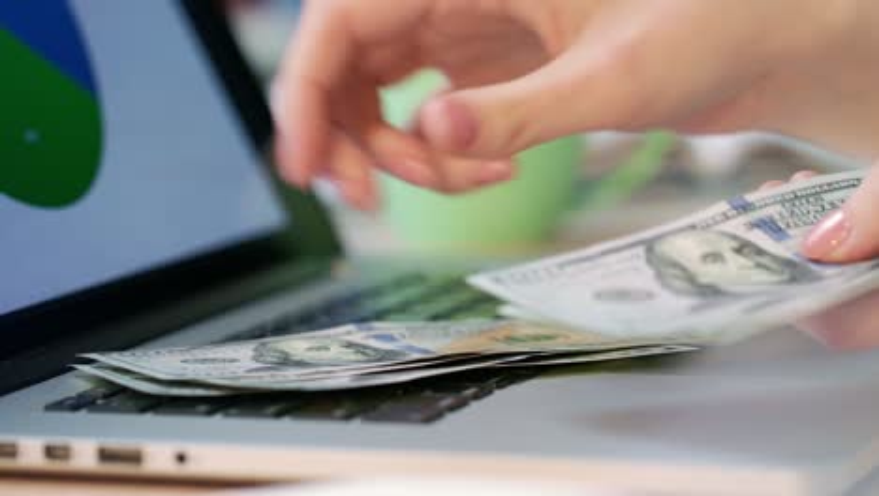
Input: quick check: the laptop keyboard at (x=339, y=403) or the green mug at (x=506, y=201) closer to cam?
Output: The laptop keyboard, I think.
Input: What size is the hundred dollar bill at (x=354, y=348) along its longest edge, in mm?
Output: around 144 mm
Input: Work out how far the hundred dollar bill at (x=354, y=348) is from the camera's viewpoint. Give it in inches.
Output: Estimated at 24.4 in.
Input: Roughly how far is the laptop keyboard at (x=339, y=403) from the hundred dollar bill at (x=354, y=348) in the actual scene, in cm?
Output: 4.8 cm or so.
